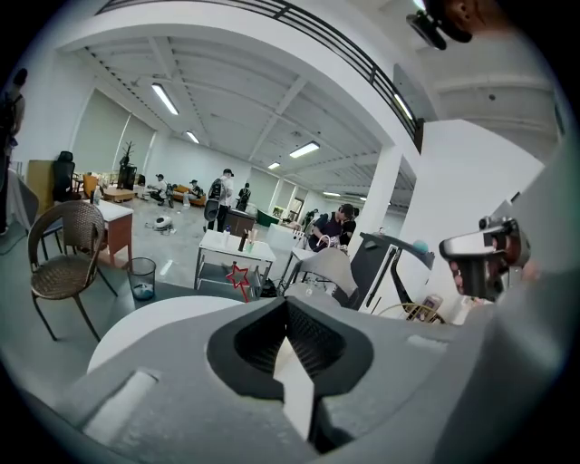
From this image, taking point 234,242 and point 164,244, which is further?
point 164,244

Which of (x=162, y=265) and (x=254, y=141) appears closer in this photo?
(x=162, y=265)

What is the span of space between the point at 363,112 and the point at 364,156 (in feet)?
4.95

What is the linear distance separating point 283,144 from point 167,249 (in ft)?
12.29

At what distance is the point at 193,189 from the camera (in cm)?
472.9

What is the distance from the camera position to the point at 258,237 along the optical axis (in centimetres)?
439.6

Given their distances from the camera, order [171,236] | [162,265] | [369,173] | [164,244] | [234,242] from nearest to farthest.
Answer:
[234,242] → [162,265] → [164,244] → [171,236] → [369,173]

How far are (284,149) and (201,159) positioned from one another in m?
3.20

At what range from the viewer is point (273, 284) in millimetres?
2016

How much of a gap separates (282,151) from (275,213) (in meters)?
2.23

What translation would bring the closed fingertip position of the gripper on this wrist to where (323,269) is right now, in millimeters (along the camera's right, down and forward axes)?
(311, 303, 1061)

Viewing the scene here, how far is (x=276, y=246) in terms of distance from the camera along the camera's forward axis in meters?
4.29

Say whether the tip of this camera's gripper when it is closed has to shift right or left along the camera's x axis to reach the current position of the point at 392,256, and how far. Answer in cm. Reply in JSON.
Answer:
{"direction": "right", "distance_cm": 85.8}

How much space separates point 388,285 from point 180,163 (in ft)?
21.20

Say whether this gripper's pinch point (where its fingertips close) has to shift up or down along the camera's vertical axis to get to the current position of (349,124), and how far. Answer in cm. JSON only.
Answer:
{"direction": "up", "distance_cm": 179.9}

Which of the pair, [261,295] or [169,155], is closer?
[261,295]

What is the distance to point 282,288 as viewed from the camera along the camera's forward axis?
1.94 m

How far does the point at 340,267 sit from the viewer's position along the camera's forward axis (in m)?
1.12

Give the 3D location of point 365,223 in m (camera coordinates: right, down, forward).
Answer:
(1.079, -0.088, 1.732)

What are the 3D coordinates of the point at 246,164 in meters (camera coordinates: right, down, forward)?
(-1.618, -2.635, 5.093)

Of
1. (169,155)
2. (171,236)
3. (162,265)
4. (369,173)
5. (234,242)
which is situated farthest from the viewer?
(169,155)

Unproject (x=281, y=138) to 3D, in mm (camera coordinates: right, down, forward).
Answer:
(-150, -2388, 3174)

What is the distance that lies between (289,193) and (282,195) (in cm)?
29.0

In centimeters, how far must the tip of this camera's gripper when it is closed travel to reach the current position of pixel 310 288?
86.5

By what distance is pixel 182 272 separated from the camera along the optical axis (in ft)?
5.31

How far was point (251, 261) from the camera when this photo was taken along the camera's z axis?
4.099 ft

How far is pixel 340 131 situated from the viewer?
211.3 cm
